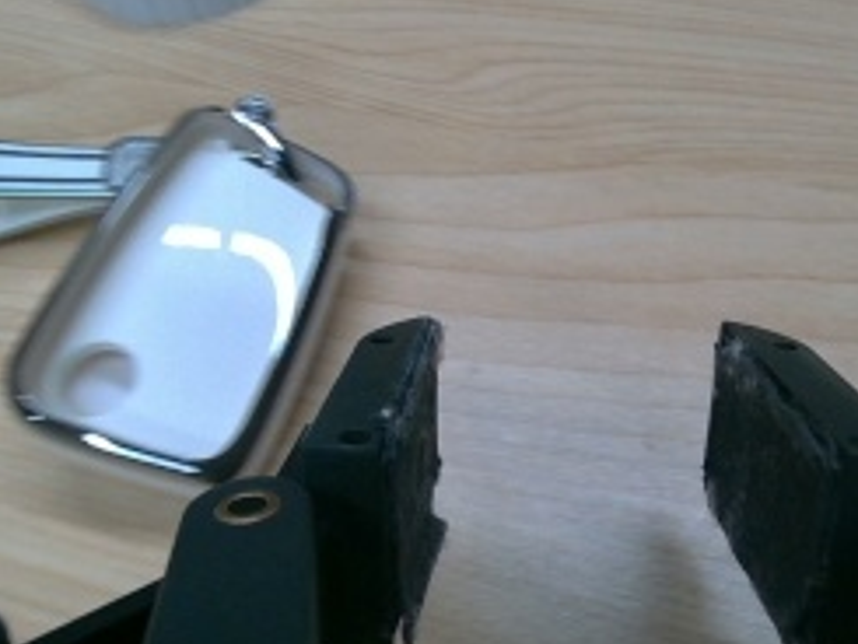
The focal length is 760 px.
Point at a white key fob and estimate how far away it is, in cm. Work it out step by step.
Position in the image: (162, 348)
Edge pixels: (92, 232), (301, 360)
Apparent size = sqrt((301 - 92)**2 + (360 - 232)**2) = 245 px
Physical size ~ 4.3 cm
Distance = focal length * physical size / apparent size = 760 * 4.3 / 245 = 13.3 cm
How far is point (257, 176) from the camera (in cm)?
13.9
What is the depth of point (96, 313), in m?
0.12
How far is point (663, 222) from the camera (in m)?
0.16
